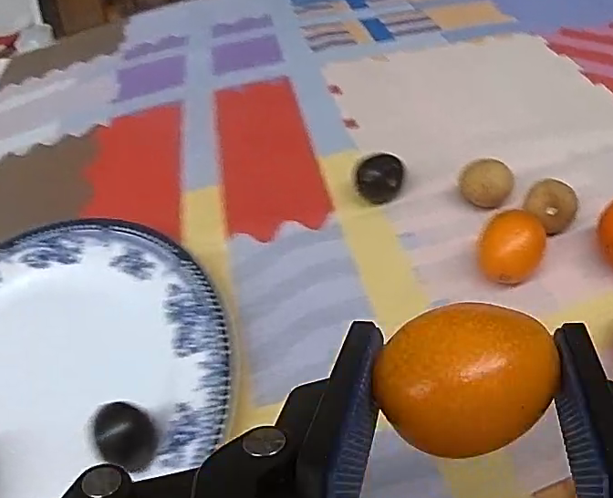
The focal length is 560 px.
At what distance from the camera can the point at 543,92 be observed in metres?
0.361

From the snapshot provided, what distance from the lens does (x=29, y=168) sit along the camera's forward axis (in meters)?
0.393

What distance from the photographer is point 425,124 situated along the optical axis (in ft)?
1.149

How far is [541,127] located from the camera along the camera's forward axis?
0.331 metres

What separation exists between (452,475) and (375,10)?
44.6cm

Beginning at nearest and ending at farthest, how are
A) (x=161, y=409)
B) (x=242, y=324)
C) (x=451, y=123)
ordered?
(x=161, y=409), (x=242, y=324), (x=451, y=123)

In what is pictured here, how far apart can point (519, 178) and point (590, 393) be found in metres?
0.232

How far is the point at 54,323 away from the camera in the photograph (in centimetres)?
27.1

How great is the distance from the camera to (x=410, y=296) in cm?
25.2

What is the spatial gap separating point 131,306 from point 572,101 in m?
0.309

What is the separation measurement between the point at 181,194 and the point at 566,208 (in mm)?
219

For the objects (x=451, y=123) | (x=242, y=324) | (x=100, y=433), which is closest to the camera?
(x=100, y=433)

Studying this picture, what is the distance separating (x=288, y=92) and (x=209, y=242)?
15.7 cm

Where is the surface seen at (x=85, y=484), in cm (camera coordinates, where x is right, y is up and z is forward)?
(-3.7, -3.6, 7.8)

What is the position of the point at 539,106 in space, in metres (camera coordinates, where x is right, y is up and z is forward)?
(0.156, 0.097, 0.349)

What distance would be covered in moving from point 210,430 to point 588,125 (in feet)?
0.958

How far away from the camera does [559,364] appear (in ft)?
0.333

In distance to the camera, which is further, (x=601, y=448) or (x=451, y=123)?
(x=451, y=123)

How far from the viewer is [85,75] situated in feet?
1.643

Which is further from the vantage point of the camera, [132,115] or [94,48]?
[94,48]

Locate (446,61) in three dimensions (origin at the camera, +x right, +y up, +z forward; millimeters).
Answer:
(105, 146, 410)

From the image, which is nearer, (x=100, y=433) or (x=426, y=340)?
(x=426, y=340)

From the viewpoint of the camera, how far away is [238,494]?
0.074 meters
